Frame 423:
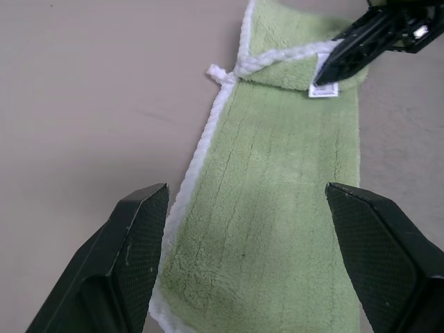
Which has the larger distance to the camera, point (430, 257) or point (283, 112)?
Point (283, 112) is more distant.

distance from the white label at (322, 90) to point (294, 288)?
It comes to 16.0 cm.

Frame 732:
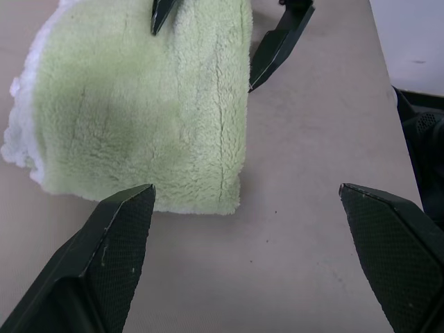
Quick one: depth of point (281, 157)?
16.9 cm, roughly.

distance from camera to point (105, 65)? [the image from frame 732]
Somewhere near 14.0 cm.

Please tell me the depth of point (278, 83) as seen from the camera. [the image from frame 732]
Roughly 19.2 cm from the viewpoint.

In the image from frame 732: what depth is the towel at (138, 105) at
Roughly 13.9 cm.

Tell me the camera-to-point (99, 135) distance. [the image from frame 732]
Looks like 12.8 cm.

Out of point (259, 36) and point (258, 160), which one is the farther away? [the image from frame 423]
point (259, 36)

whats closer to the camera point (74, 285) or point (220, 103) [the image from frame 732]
Point (74, 285).

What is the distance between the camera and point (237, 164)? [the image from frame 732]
I'd estimate 14.5 cm.

